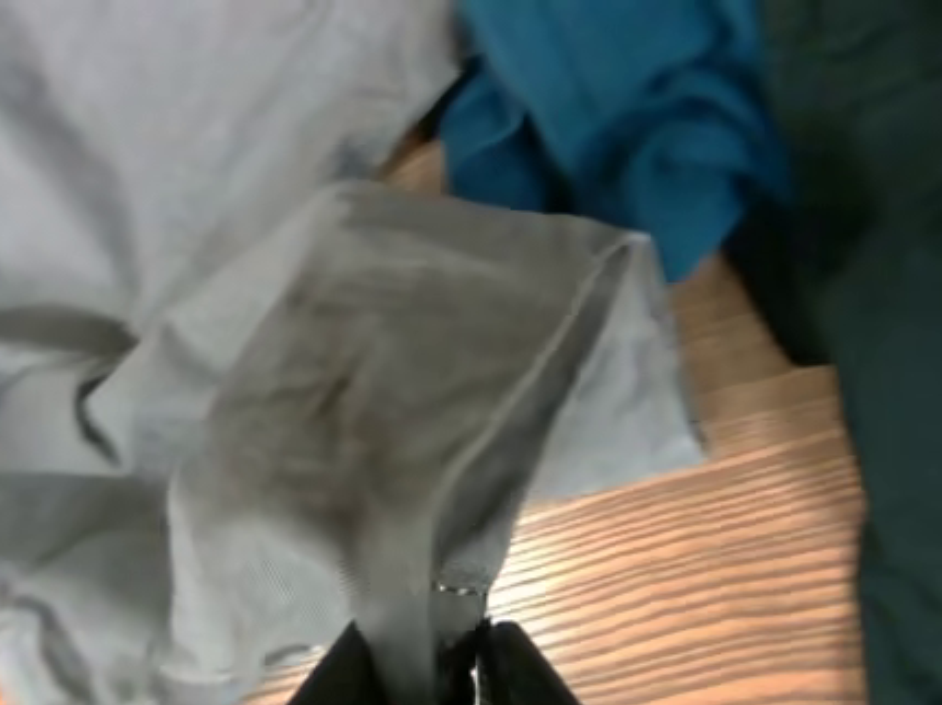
Per the end effector's camera, does it need to go up or down to point at the blue garment at (603,119)?
[A] down
[B] up

B

how far forward along the tool axis is the grey fabric at (130,340) relative to the finger tips
[A] 0.066 m
[B] 0.035 m
[C] 0.238 m
[D] 0.126 m

C

Do we move right or left to line up with the blue garment at (603,119)?
[A] left
[B] right

B

Sideways adjustment for the grey fabric at (130,340)?
[A] left 0.143 m
[B] right 0.143 m

A

how far till the fingertips are even with the blue garment at (603,119)
[A] 0.707 m
[B] 0.167 m
[C] 0.344 m

B

